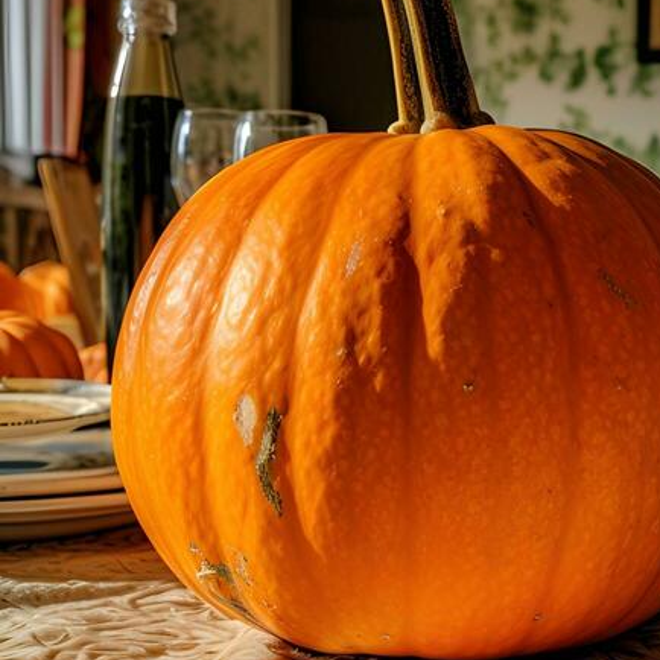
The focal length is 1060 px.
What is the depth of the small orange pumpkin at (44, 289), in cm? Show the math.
Edges: (42, 262), (57, 323)
Actual size ≈ 12.6 cm
Apparent size = √((57 − 42)² + (323 − 262)²) = 63 px
Distance = focal length × actual size ÷ apparent size = 1060 × 12.6 ÷ 63 = 212.0 cm
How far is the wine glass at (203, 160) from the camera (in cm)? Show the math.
Edges: (196, 107), (181, 206)
Actual size ≈ 10.5 cm
Apparent size = √((196 − 181)² + (206 − 107)²) = 100 px
Distance = focal length × actual size ÷ apparent size = 1060 × 10.5 ÷ 100 = 111.3 cm
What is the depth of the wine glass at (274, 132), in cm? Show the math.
Edges: (233, 148), (324, 118)
Actual size ≈ 8.9 cm
Apparent size = √((324 − 233)² + (148 − 118)²) = 96 px
Distance = focal length × actual size ÷ apparent size = 1060 × 8.9 ÷ 96 = 98.3 cm
